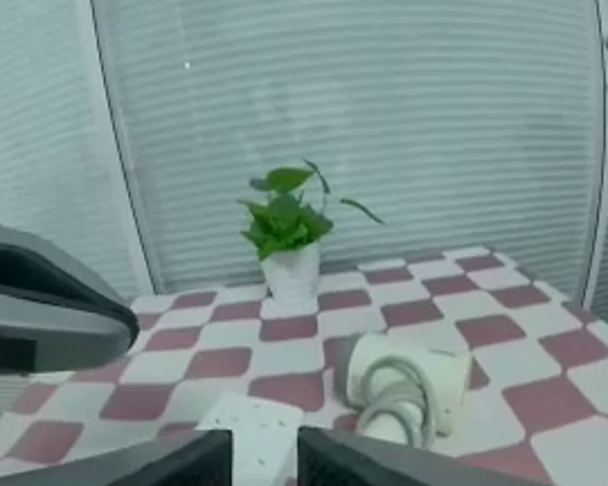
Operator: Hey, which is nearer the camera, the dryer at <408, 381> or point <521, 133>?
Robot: dryer at <408, 381>
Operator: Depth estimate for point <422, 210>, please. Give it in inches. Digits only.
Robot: 27.8
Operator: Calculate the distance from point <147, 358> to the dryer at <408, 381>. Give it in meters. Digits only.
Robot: 0.358
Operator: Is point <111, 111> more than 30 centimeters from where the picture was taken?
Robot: yes
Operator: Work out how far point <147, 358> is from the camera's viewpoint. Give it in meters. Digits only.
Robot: 0.436
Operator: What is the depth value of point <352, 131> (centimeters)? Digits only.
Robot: 64.8
